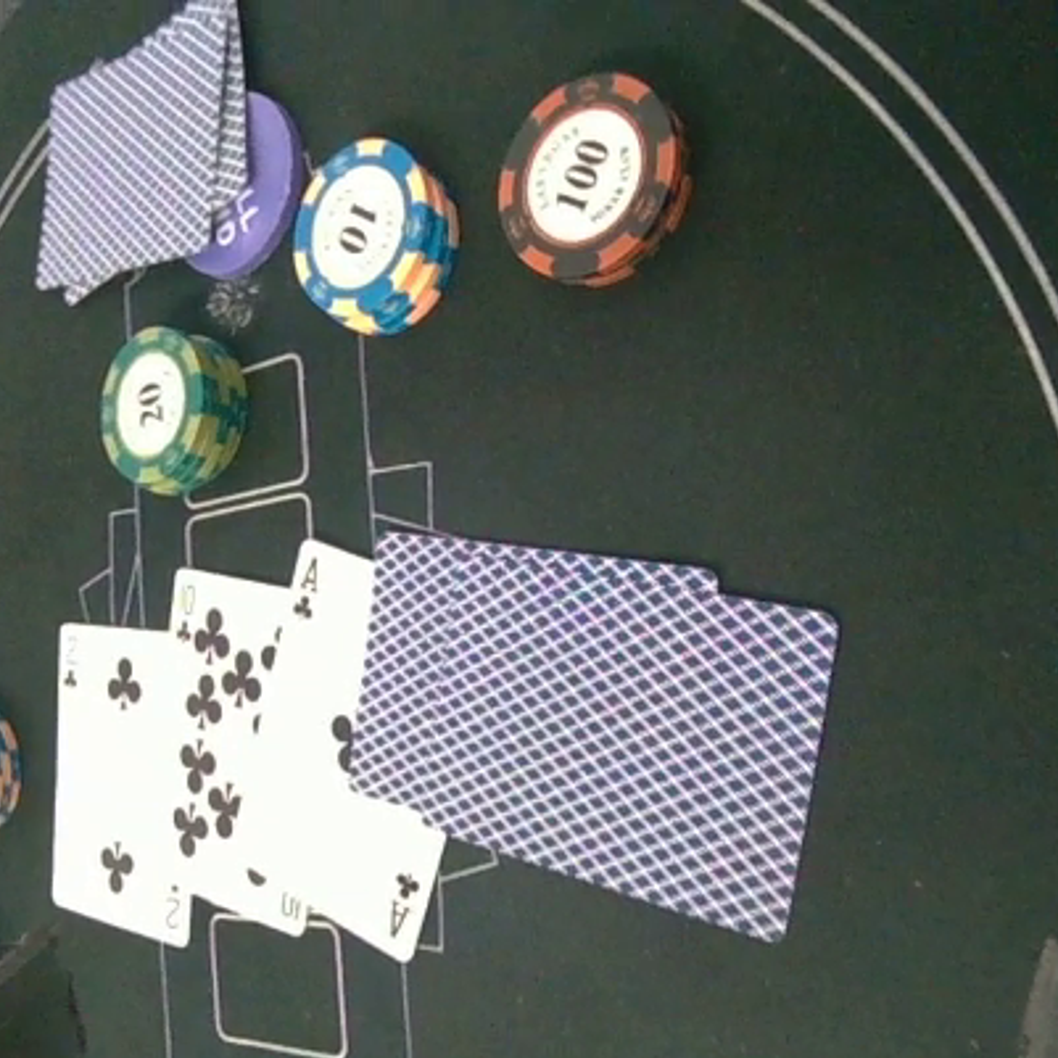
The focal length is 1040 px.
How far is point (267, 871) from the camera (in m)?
0.26
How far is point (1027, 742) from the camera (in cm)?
16.9
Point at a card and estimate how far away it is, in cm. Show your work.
Position in the image: (120, 674)
Edges: (122, 629), (122, 927)
Size in pixels = 927 - 629 = 298 px
Real size ≈ 8.5 cm
Depth = focal length * real size / size in pixels = 1040 * 8.5 / 298 = 29.7 cm
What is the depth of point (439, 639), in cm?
23.3
